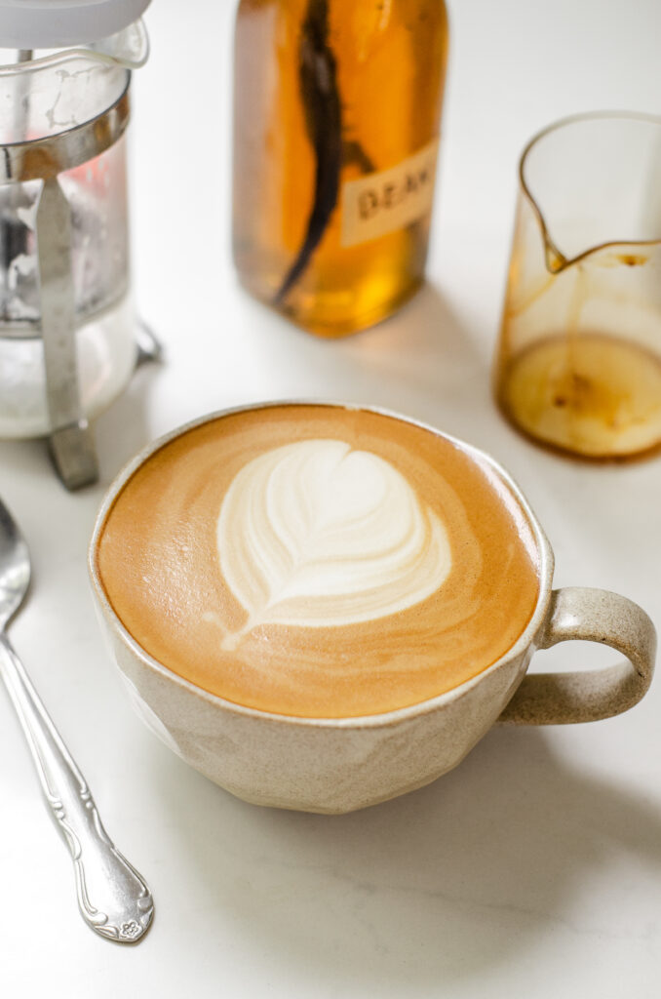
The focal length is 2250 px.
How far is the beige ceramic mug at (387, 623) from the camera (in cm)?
65.6
